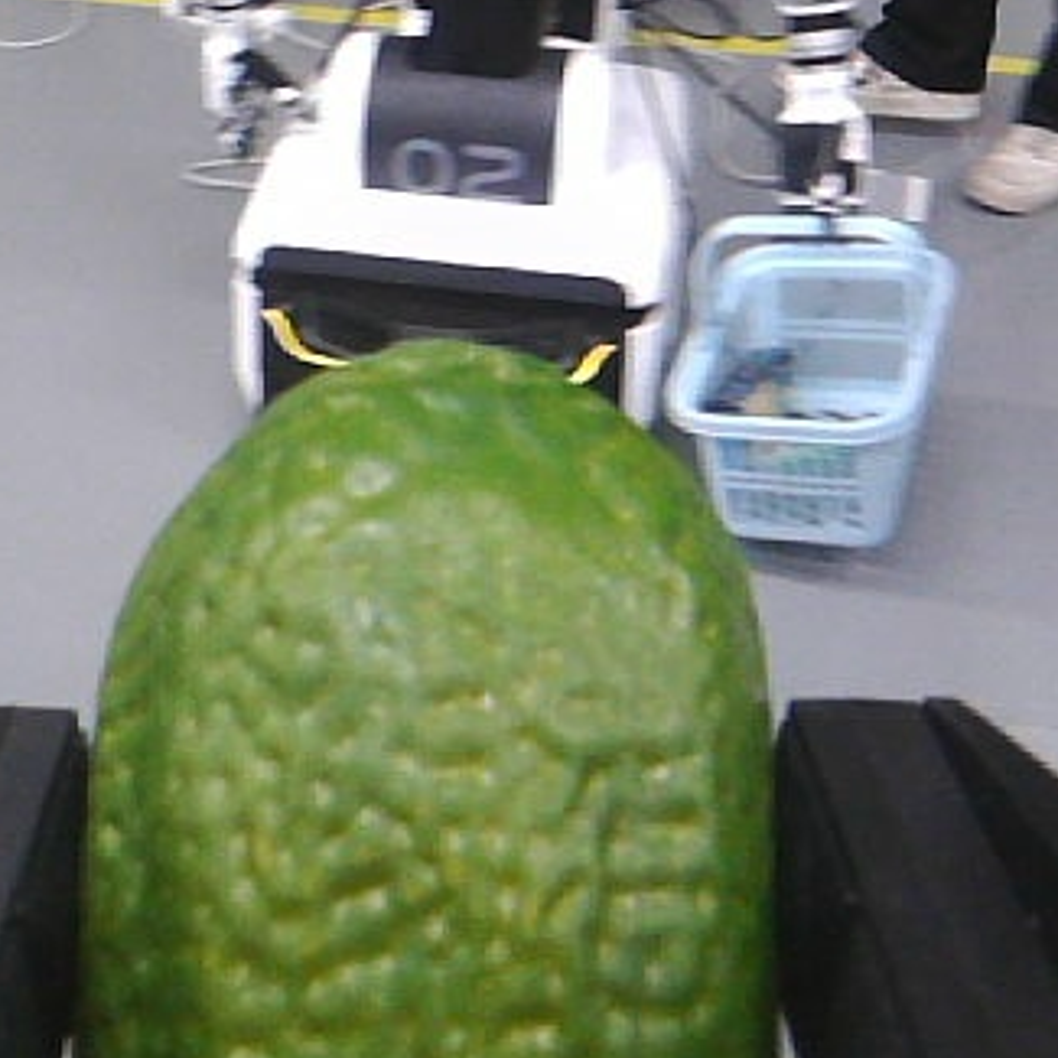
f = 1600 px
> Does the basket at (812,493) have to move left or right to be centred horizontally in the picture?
left
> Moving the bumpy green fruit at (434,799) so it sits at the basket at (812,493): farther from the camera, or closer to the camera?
farther
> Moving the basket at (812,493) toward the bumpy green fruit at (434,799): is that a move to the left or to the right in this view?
left
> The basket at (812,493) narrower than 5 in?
nope
